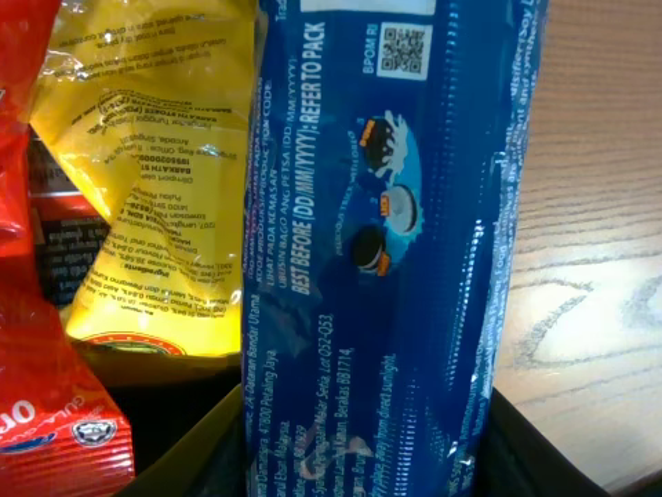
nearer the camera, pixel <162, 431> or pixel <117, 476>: Pixel <117, 476>.
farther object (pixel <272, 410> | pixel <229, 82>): Pixel <229, 82>.
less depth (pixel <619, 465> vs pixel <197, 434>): Pixel <197, 434>.
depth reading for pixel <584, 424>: 29.5 centimetres.
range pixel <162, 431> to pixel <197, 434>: 9.9 centimetres.
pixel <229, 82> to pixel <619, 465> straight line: 39.9 centimetres.
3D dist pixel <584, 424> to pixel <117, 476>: 29.5 centimetres.
